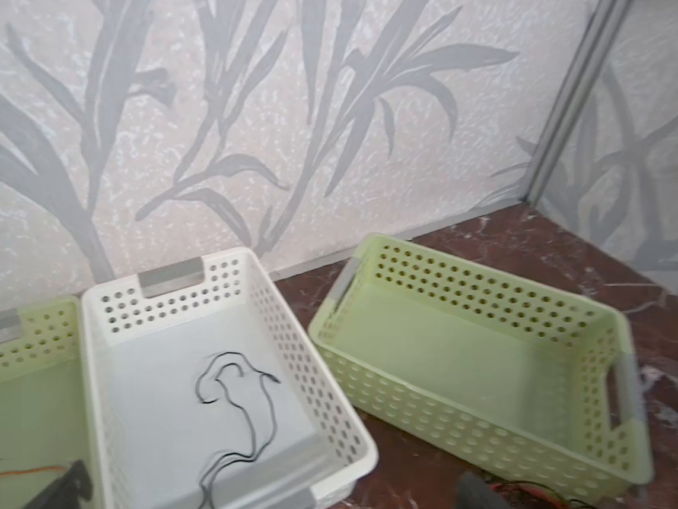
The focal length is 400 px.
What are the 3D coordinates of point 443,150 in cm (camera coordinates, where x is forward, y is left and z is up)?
(71.6, -16.5, 16.0)

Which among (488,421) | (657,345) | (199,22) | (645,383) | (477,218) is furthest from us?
(477,218)

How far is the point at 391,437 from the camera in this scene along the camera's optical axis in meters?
0.432

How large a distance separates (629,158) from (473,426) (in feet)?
1.943

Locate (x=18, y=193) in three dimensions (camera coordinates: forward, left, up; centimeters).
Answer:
(36.8, 33.8, 6.1)

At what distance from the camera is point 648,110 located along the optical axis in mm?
734

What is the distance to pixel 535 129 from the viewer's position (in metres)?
0.825

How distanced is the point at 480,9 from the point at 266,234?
41.0cm

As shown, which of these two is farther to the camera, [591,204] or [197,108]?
[591,204]

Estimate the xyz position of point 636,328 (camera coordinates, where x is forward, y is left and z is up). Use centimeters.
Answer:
(61.8, -38.9, -9.5)

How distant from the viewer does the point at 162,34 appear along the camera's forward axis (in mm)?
382

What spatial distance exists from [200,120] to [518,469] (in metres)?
0.465

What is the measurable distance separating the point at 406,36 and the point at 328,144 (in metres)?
0.158

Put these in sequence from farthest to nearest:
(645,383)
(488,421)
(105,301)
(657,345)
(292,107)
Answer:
(657,345), (645,383), (292,107), (105,301), (488,421)

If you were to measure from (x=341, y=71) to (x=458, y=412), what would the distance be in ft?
1.290

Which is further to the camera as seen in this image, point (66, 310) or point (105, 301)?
point (105, 301)

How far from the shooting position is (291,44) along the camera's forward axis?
1.535ft

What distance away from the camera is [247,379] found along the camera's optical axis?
450mm

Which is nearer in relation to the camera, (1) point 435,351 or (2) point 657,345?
(1) point 435,351

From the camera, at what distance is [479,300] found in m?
0.557

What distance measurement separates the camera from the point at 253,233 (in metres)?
0.577

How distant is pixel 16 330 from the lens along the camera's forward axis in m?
0.380

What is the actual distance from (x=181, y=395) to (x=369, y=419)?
0.209m
